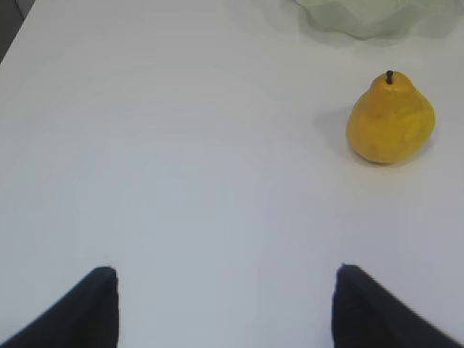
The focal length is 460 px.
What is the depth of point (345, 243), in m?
0.384
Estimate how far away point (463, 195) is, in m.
0.406
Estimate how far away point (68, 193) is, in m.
0.427
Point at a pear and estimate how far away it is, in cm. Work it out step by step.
Location: (391, 121)
Edges: (360, 156), (418, 91)
Span in the image = √((418 − 360)² + (156 − 91)²) = 87 px
Physical span ≈ 7.2 cm
Distance = focal length × physical span ÷ span in the image = 460 × 7.2 ÷ 87 = 38.1 cm
